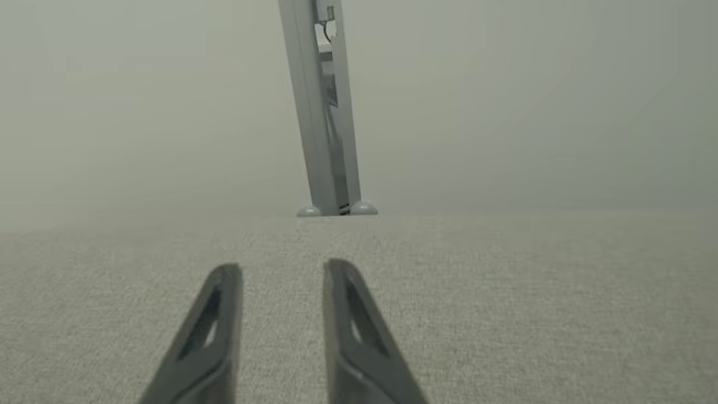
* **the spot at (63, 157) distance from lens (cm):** 78.9
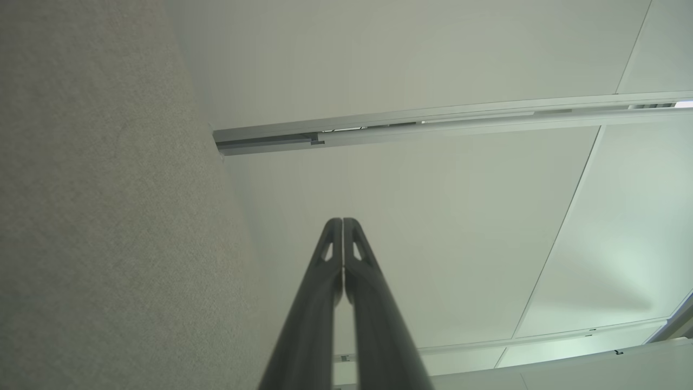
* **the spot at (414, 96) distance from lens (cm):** 61.1
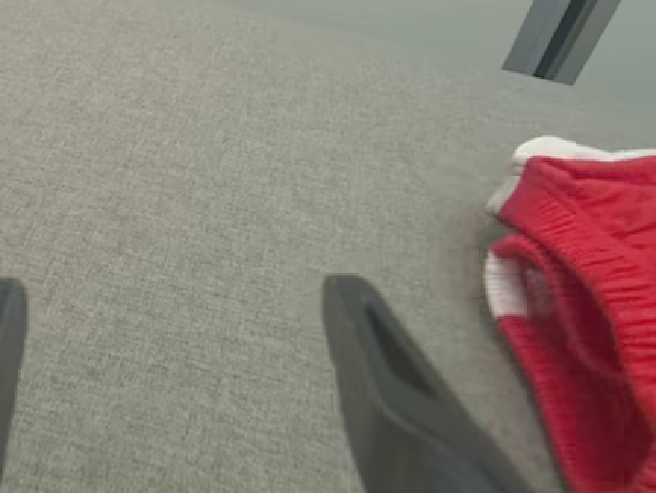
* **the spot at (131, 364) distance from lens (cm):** 18.9
